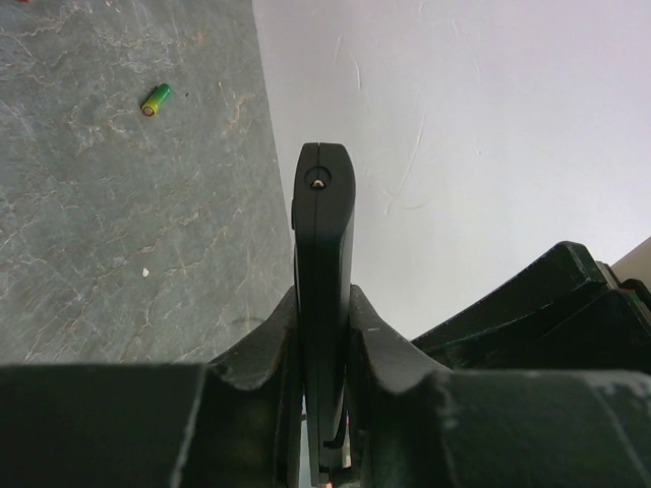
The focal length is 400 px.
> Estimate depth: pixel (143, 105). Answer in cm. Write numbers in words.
Thirty-one centimetres.
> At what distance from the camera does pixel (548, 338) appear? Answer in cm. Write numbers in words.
Seventeen centimetres.
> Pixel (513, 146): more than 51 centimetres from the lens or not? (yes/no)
Yes.
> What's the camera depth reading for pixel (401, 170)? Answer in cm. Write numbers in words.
Seventy-five centimetres.
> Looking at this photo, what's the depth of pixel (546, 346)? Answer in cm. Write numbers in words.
Seventeen centimetres.
